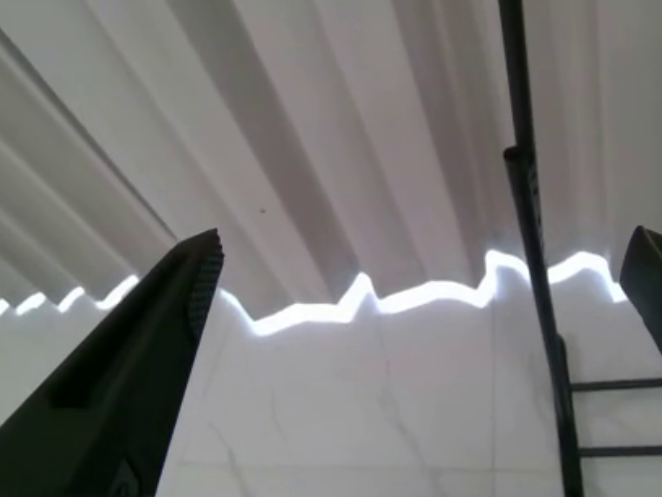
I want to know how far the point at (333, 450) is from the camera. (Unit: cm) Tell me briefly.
Close to 114.8 centimeters.

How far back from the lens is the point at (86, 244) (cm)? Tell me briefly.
165.3 centimeters, roughly.

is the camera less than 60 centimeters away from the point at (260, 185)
no

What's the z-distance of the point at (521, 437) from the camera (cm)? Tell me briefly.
Close to 101.5 centimeters.

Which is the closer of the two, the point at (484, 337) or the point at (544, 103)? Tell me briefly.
The point at (544, 103) is nearer.

